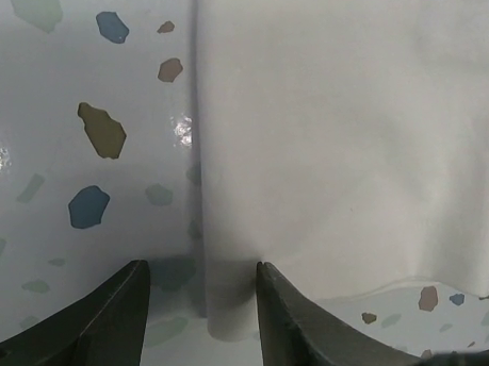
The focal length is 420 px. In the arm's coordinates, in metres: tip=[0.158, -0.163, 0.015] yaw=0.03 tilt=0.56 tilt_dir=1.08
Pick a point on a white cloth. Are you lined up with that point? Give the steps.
White cloth: at (370, 125)
Going straight down, the gripper lands at: (194, 256)
Error right in the picture ≈ 0.068 m
Error up in the picture ≈ 0.047 m
Picture right, in the arm's axes = (cos(yaw), sin(yaw)) = (cos(0.03), sin(0.03)) = (1.000, 0.030)
Picture up, in the arm's axes = (-sin(yaw), cos(yaw)) = (-0.030, 1.000)
Move = error right × picture right + error up × picture up = 0.068 × (1.000, 0.030) + 0.047 × (-0.030, 1.000) = (0.067, 0.049) m
New position = tip + move = (0.158, -0.163) + (0.067, 0.049) = (0.225, -0.114) m
Distance to move = √(0.067² + 0.049²) = 0.083 m
Lined up (within 0.02 m)? 0.083 ≥ 0.02, so no
